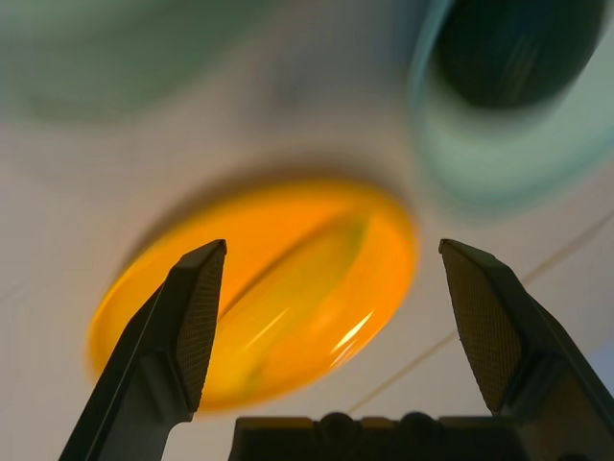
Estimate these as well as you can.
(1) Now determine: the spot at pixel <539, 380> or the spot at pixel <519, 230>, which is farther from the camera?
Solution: the spot at pixel <519, 230>
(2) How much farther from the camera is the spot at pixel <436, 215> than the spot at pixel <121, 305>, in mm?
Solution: 50mm
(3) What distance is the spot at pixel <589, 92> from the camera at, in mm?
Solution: 217mm
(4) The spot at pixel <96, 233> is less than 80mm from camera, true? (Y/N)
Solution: N
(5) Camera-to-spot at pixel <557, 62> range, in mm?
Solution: 153mm
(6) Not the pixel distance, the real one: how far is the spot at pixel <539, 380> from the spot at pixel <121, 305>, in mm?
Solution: 189mm
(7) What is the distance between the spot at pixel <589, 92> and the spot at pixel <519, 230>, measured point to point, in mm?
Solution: 111mm
